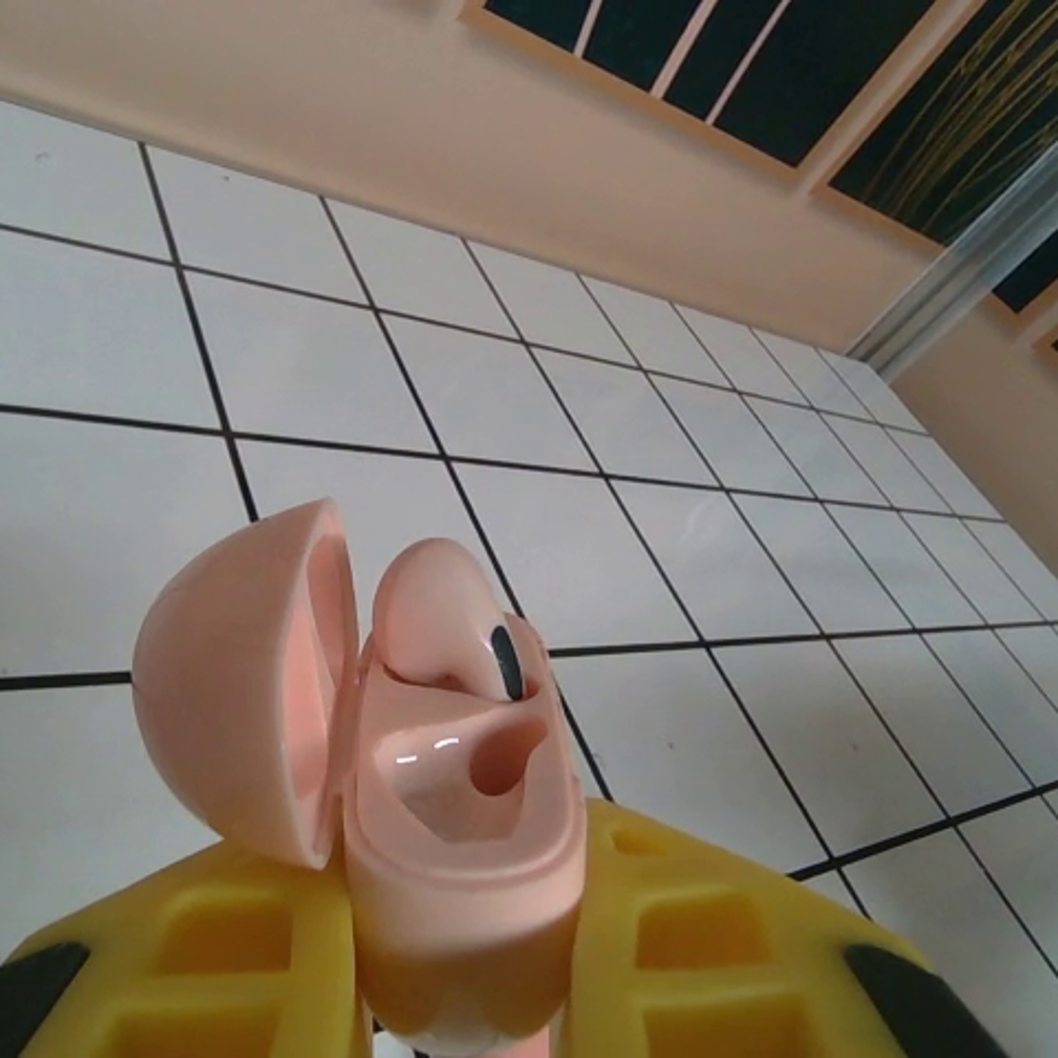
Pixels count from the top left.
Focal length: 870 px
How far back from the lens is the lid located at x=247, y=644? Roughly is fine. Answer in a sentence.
Measured from the camera, the lid located at x=247, y=644 is 7 cm away.
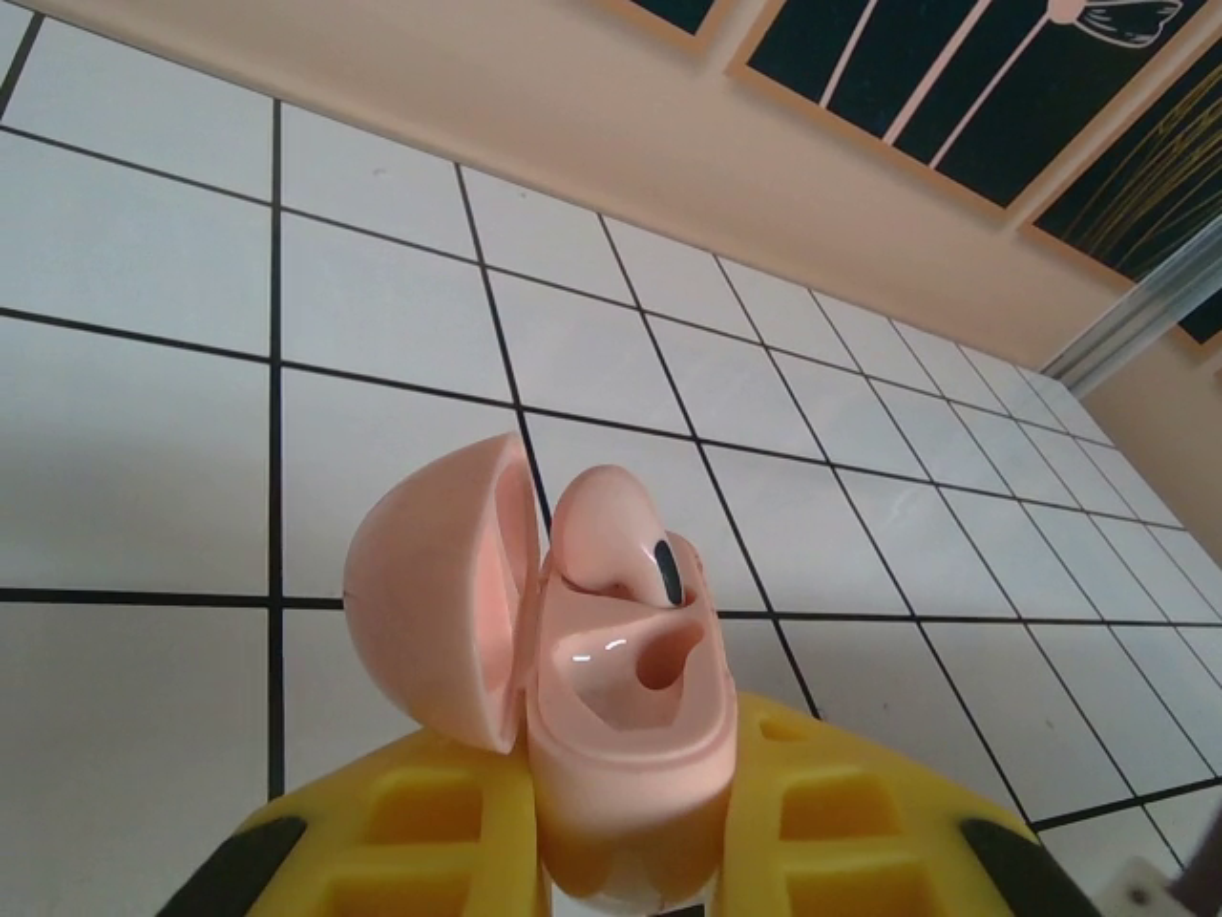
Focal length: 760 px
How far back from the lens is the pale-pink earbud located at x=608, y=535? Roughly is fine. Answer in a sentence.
Measured from the camera, the pale-pink earbud located at x=608, y=535 is 9 cm away.
